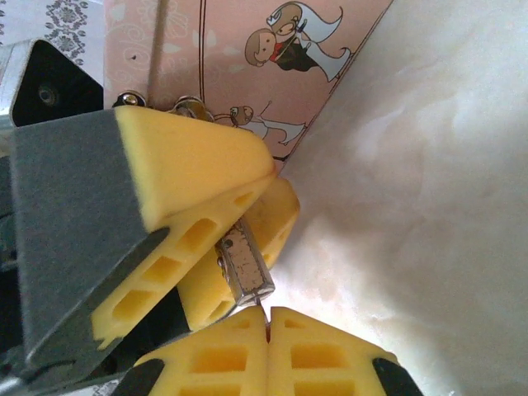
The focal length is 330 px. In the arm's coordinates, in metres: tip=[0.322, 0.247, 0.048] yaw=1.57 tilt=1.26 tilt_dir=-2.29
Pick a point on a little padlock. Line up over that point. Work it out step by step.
Little padlock: at (245, 266)
Going straight down, the gripper lands at: (266, 324)
Gap right in the image ≈ 0.004 m
Gap up in the image ≈ 0.017 m
Image right, in the arm's axes = (cos(yaw), sin(yaw)) = (cos(1.57), sin(1.57)) = (0.001, 1.000)
Image up, in the arm's axes = (-sin(yaw), cos(yaw)) = (-1.000, 0.001)
Move = gap right × image right + gap up × image up = 0.004 × (0.001, 1.000) + 0.017 × (-1.000, 0.001) = (-0.017, 0.004) m
Goal = tip + move = (0.322, 0.247) + (-0.017, 0.004) = (0.305, 0.251) m
Length of the move = √((-0.017)² + 0.004²) = 0.017 m
Lined up before the move (within 0.02 m)? 0.017 < 0.02, so yes
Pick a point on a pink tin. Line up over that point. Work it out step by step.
Pink tin: at (247, 66)
Going straight down, the gripper lands at: (266, 324)
Gap right in the image ≈ -0.007 m
Gap up in the image ≈ 0.088 m
Image right, in the arm's axes = (cos(yaw), sin(yaw)) = (cos(1.57), sin(1.57)) = (0.001, 1.000)
Image up, in the arm's axes = (-sin(yaw), cos(yaw)) = (-1.000, 0.001)
Move = gap right × image right + gap up × image up = -0.007 × (0.001, 1.000) + 0.088 × (-1.000, 0.001) = (-0.088, -0.007) m
Goal = tip + move = (0.322, 0.247) + (-0.088, -0.007) = (0.234, 0.240) m
Length of the move = √((-0.088)² + (-0.007)²) = 0.088 m
Lined up before the move (within 0.02 m)? 0.088 ≥ 0.02, so no
